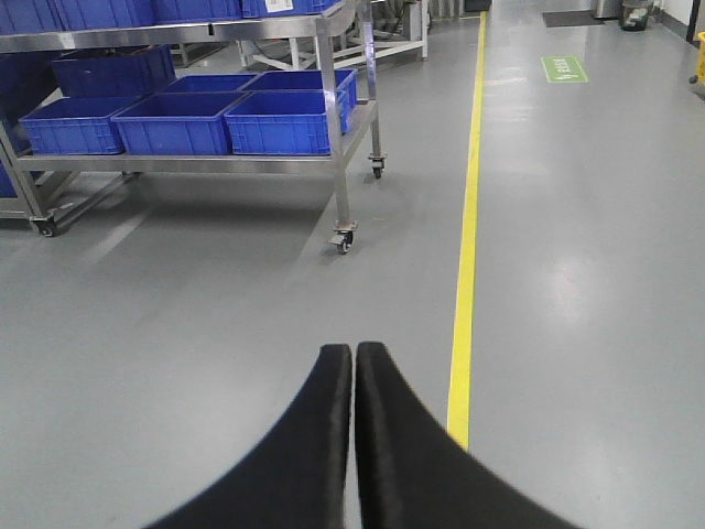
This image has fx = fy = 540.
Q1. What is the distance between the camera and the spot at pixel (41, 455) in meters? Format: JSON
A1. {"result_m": 1.42}

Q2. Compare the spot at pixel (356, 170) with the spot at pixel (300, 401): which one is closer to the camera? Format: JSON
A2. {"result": "spot at pixel (300, 401)"}

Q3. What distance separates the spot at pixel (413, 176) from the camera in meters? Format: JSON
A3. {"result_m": 2.73}

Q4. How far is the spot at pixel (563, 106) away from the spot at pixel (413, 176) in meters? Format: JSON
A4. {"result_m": 1.36}

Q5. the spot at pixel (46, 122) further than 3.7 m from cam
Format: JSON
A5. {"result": false}

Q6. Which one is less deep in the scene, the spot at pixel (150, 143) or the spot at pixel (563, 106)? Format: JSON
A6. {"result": "spot at pixel (150, 143)"}

